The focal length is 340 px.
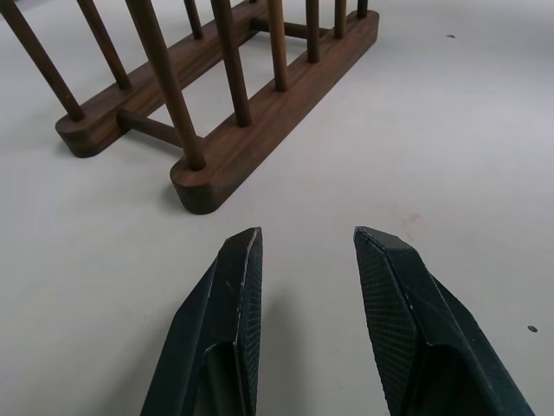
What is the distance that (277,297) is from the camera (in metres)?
0.134

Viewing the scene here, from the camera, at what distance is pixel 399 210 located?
160 mm

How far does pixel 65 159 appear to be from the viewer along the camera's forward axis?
21.2 centimetres

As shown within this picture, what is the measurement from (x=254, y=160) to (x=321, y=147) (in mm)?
40

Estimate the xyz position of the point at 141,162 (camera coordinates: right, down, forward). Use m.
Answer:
(-0.081, -0.028, 0.203)

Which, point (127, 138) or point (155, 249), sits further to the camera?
point (127, 138)

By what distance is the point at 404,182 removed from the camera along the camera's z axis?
0.560 ft

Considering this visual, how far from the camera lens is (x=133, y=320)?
0.136 meters

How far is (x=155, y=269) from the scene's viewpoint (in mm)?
152

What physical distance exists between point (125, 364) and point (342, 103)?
0.188 m

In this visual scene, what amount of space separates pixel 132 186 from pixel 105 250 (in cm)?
4.3

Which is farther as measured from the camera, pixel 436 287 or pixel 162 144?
pixel 162 144

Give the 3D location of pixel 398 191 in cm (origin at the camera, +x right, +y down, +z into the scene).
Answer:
(6.0, -0.9, 16.7)

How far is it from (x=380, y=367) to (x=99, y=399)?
97mm

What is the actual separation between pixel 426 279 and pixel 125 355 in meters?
0.112

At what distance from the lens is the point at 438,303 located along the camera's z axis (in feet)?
0.221

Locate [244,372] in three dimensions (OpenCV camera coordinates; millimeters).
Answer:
(-6, 32, 66)

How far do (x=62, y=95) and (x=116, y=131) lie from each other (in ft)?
0.113

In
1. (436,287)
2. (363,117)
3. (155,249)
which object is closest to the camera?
(436,287)

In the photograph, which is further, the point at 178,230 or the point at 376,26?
the point at 376,26

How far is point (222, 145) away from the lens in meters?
0.177

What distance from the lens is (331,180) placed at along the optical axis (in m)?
0.178

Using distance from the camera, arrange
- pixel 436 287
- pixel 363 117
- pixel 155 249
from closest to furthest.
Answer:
pixel 436 287 < pixel 155 249 < pixel 363 117
